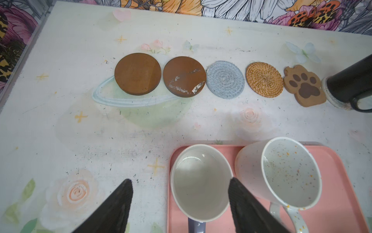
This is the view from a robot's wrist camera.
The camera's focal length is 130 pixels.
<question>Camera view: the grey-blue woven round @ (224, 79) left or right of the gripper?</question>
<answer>right</answer>
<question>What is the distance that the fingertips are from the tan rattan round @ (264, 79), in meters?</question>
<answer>0.373</answer>
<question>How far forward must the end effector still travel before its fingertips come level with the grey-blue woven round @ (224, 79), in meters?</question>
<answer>0.277</answer>
